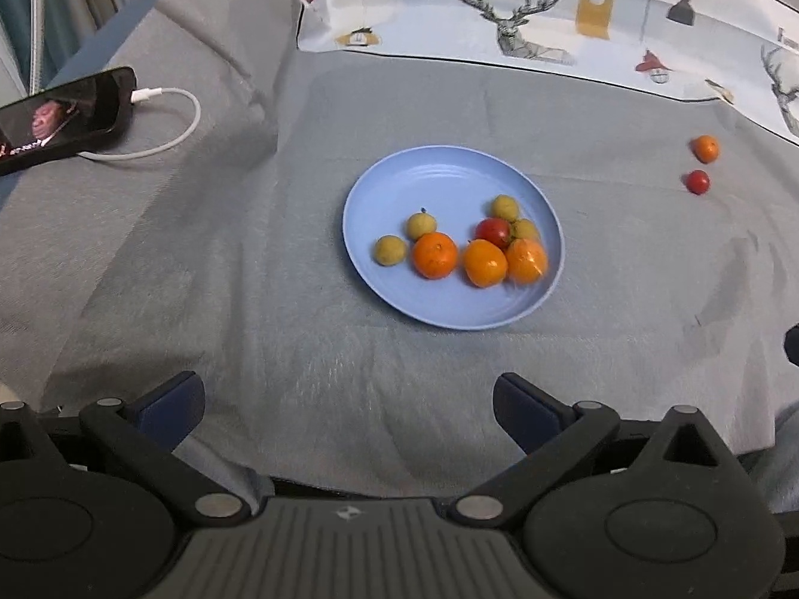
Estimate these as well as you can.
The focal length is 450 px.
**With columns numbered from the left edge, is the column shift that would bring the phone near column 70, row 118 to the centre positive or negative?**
positive

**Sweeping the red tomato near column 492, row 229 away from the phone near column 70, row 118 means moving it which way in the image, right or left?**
right

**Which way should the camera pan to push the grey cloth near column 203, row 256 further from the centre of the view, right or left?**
right

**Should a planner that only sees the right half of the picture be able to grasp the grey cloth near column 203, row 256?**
no

